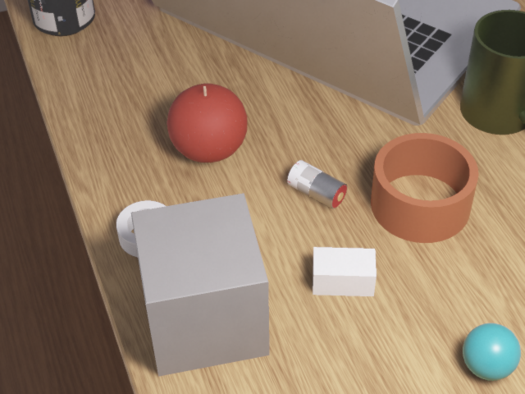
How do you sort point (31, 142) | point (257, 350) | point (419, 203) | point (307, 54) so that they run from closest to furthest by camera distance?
point (257, 350)
point (419, 203)
point (307, 54)
point (31, 142)

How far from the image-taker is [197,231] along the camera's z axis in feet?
2.37

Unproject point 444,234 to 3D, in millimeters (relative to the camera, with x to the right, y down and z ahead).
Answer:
(160, 33, 833)

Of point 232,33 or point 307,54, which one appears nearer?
point 307,54

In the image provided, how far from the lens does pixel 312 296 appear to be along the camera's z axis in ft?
2.62

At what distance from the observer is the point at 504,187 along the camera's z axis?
88.2 centimetres

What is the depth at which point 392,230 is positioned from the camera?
841 mm

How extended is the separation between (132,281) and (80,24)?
354mm

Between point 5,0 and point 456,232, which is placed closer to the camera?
point 456,232

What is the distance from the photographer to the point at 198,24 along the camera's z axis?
1.04 meters

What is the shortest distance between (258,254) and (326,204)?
6.71 inches

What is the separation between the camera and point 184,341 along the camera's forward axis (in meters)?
0.72

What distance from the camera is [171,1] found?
1.02 meters

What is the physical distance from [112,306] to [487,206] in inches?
13.80

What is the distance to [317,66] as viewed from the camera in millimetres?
948

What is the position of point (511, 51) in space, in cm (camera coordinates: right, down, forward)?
(24.8, -14.5, 93.9)

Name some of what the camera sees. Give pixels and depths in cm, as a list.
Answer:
- block (344, 272): 78.2 cm
- battery (317, 184): 85.6 cm

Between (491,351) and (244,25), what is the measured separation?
0.43 meters
